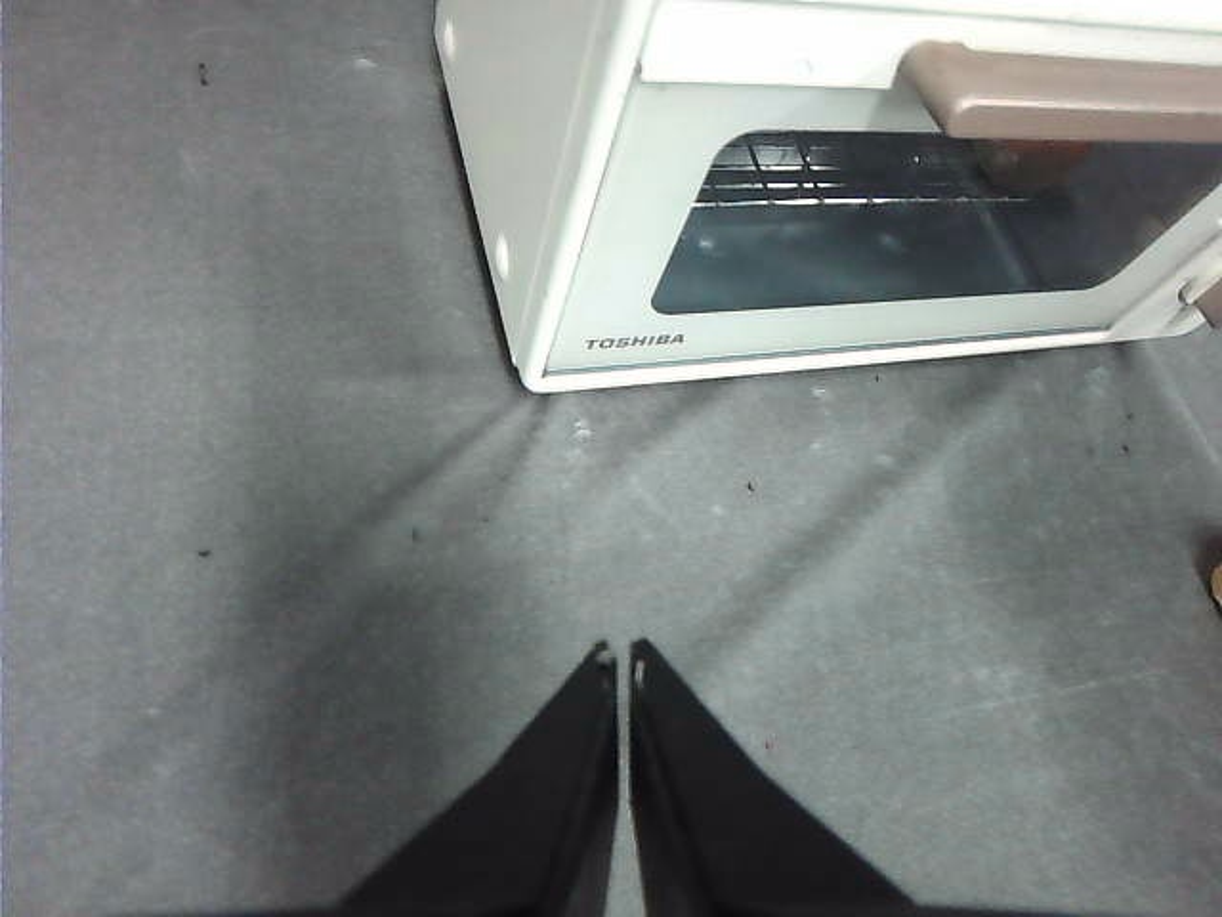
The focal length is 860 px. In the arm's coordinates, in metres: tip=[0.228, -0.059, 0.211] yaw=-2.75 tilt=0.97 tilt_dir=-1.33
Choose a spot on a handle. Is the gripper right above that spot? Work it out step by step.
Handle: pixel (982, 94)
Going straight down, the gripper lands at: (507, 856)
Gap right in the picture ≈ 0.092 m
Gap up in the picture ≈ 0.149 m
Picture right, in the arm's axes = (cos(yaw), sin(yaw)) = (cos(-2.75), sin(-2.75)) = (-0.924, -0.382)
Picture up, in the arm's axes = (-sin(yaw), cos(yaw)) = (0.382, -0.924)
Move = gap right × picture right + gap up × picture up = 0.092 × (-0.924, -0.382) + 0.149 × (0.382, -0.924) = (-0.028, -0.173) m
Target = tip + move = (0.228, -0.059) + (-0.028, -0.173) = (0.200, -0.232) m
Distance to move = √((-0.028)² + (-0.173)²) = 0.175 m
Lined up (within 0.02 m)? 0.175 ≥ 0.02, so no
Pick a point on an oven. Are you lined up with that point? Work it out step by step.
Oven: pixel (804, 218)
Going straight down, the gripper lands at: (507, 856)
Gap right in the picture ≈ 0.125 m
Gap up in the picture ≈ 0.293 m
Picture right, in the arm's axes = (cos(yaw), sin(yaw)) = (cos(-2.75), sin(-2.75)) = (-0.924, -0.382)
Picture up, in the arm's axes = (-sin(yaw), cos(yaw)) = (0.382, -0.924)
Move = gap right × picture right + gap up × picture up = 0.125 × (-0.924, -0.382) + 0.293 × (0.382, -0.924) = (-0.004, -0.318) m
Target = tip + move = (0.228, -0.059) + (-0.004, -0.318) = (0.224, -0.377) m
Distance to move = √((-0.004)² + (-0.318)²) = 0.318 m
Lined up (within 0.02 m)? 0.318 ≥ 0.02, so no
